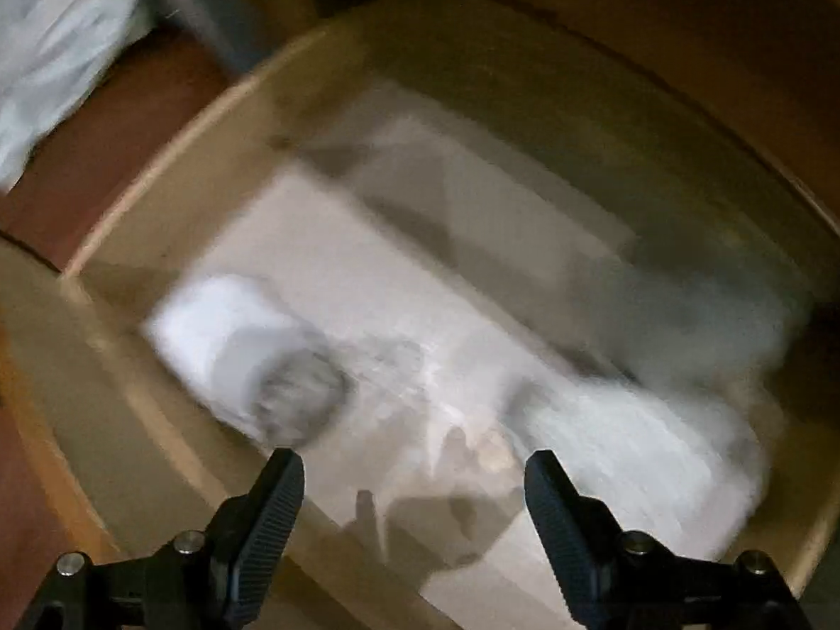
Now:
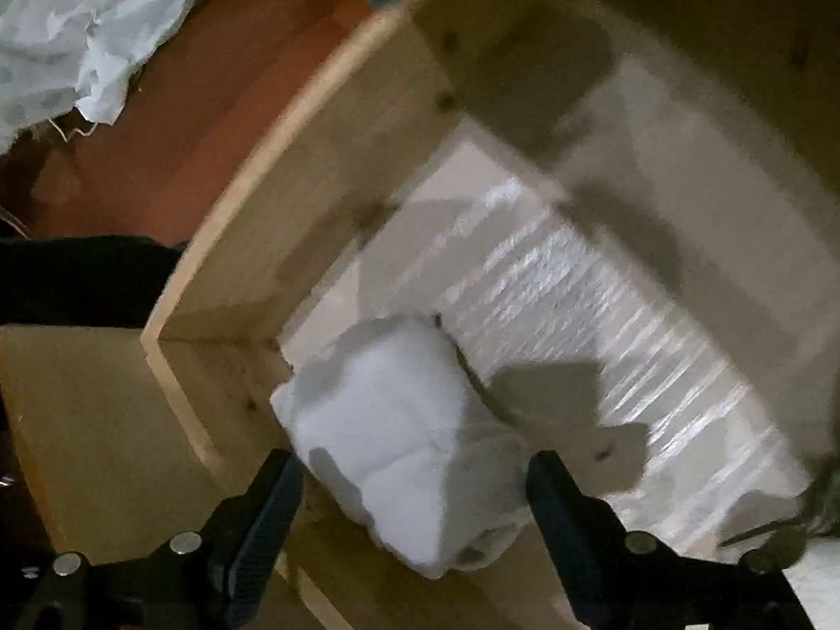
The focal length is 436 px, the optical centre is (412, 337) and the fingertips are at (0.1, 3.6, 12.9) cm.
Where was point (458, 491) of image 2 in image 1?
[278, 379]
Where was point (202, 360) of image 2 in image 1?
[106, 302]
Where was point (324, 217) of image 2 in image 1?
[194, 211]
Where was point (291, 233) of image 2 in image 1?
[173, 220]
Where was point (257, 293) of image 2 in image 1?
[145, 262]
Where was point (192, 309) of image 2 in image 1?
[103, 259]
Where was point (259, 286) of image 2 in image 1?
[146, 256]
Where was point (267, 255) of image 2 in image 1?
[155, 233]
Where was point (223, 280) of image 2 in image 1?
[126, 244]
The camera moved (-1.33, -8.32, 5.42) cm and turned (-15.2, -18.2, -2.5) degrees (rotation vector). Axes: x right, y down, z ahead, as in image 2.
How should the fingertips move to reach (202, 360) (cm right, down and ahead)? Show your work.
Same point in image 1: (106, 302)
Lens distortion: large, but it has little effect on this depth
Without the rotation = (106, 302) rotated by (15.2, 18.2, 2.5) degrees = (273, 184)
Disparity in y = 184 - 360 = -176 px
Pixels from centre = 184 - 337 = -153 px
Depth = (focal length * move down - pixels from centre * move ahead) / disparity = (436 * (-8.32) - (-153) * 5.42) / (-176) = (-3627.52 - (-829.26)) / (-176) = -2798.26 / (-176) = 15.9 cm
Right of the camera ~ -8.4 cm
Down from the camera ~ 0.9 cm
From the fingertips = (right, down, depth) - fingertips = (-8.4, 0.9, 15.9) - (0.1, 3.6, 12.9) = (-8.5, -2.7, 3.0) cm
Between the fingers? no
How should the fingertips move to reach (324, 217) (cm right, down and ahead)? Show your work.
Same point in image 1: (194, 211)
Lens distortion: too large to triangulate
Estimated depth ~ 15.9 cm
Right of the camera ~ -3.3 cm
Down from the camera ~ -4.6 cm
From the fingertips = (right, down, depth) - fingertips = (-3.3, -4.6, 15.9) - (0.1, 3.6, 12.9) = (-3.4, -8.2, 3.0) cm
Between the fingers? no
